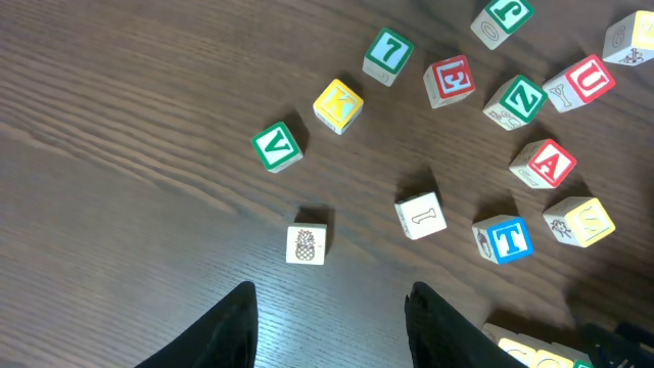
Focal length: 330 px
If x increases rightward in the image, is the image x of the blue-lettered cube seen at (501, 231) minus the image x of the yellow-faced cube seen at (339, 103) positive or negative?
positive

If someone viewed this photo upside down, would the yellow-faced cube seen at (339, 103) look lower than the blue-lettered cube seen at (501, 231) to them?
yes

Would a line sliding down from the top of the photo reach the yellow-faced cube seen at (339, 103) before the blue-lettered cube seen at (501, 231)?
yes

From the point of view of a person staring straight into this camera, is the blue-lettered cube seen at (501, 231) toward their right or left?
left

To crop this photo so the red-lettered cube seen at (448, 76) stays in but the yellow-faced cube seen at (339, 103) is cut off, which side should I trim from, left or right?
left

